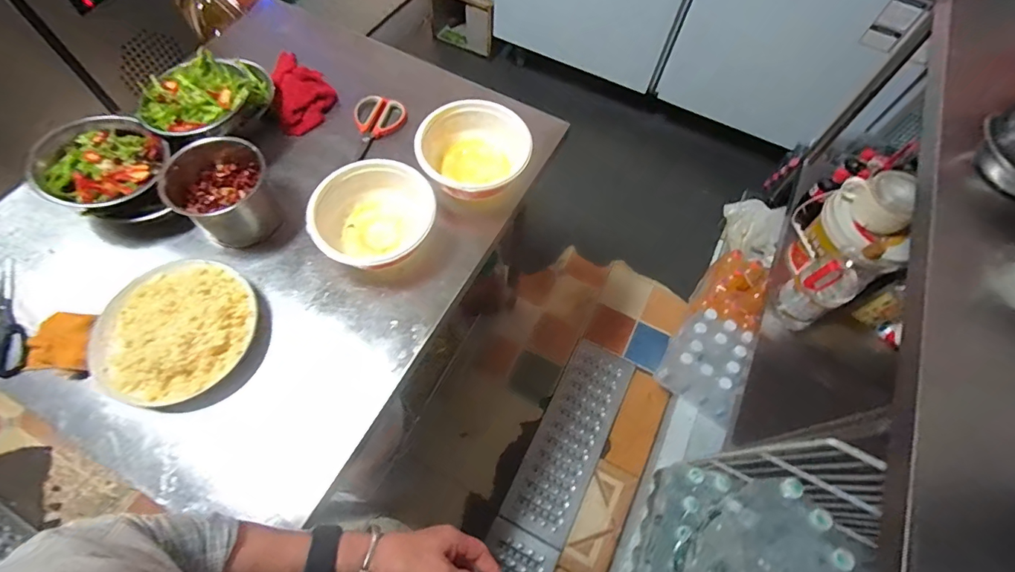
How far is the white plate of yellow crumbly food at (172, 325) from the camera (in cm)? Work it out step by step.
Edges: (91, 333), (256, 333)
Actual size ≈ 22.1 cm
Apparent size = 256 − 91 = 165 px
Focal length ≈ 460 px
Depth = focal length × actual size ÷ apparent size = 460 × 22.1 ÷ 165 = 61.6 cm
